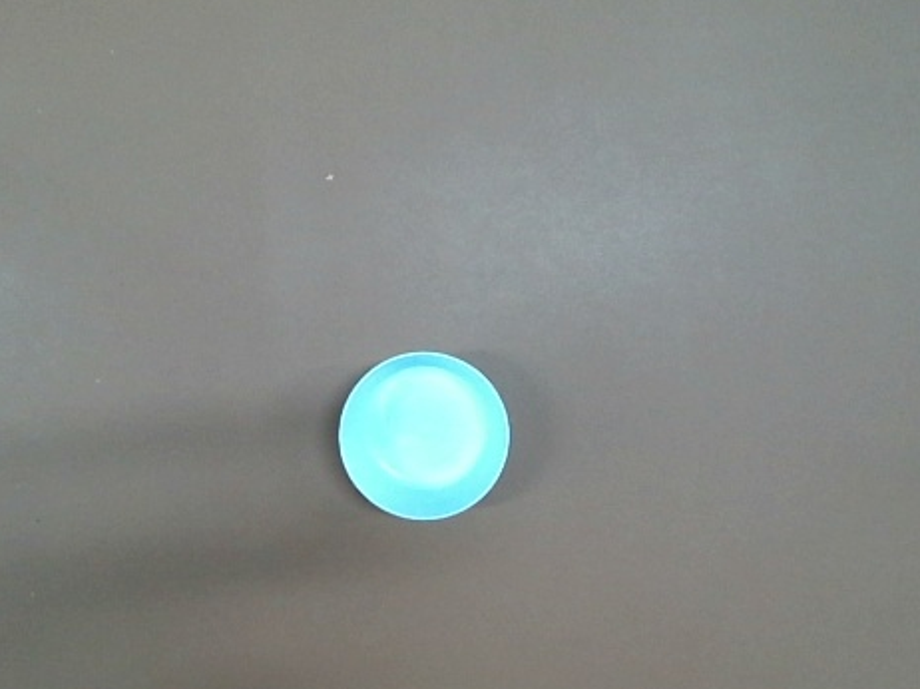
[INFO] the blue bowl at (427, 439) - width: 12.9 centimeters
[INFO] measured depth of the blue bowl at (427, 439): 58.7 centimeters
